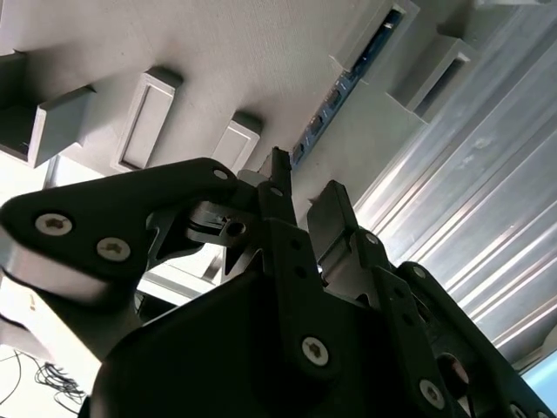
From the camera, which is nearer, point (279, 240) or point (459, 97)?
point (279, 240)

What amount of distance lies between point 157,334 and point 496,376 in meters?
0.09

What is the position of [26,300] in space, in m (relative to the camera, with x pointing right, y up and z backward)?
(-0.051, -0.019, -0.069)

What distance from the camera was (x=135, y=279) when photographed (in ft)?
0.23

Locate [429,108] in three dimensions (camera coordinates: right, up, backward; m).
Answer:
(0.071, 0.045, -0.160)

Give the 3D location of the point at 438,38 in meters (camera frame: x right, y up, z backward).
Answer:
(0.076, 0.079, -0.161)

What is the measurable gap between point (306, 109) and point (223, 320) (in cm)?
13.8

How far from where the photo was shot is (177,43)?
0.17 meters

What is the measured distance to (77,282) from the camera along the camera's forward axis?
0.07 m

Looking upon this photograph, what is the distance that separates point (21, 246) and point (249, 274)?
4.8 cm

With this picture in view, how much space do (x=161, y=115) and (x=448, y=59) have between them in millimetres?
139

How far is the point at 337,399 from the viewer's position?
65 millimetres

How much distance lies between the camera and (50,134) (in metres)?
0.16

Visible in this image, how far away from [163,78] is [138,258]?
12.4 centimetres

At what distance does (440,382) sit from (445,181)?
16.2 cm

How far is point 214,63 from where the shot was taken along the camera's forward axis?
0.17 metres

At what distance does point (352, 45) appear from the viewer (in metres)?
0.15

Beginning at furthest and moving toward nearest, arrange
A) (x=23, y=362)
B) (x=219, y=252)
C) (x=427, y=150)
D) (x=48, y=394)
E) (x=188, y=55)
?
(x=48, y=394) > (x=23, y=362) > (x=219, y=252) > (x=427, y=150) > (x=188, y=55)

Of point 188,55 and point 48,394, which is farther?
point 48,394

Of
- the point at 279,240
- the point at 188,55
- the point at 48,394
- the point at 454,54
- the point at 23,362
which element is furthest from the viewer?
the point at 48,394

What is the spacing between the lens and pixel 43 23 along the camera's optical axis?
0.17 metres

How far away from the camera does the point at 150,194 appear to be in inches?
3.57
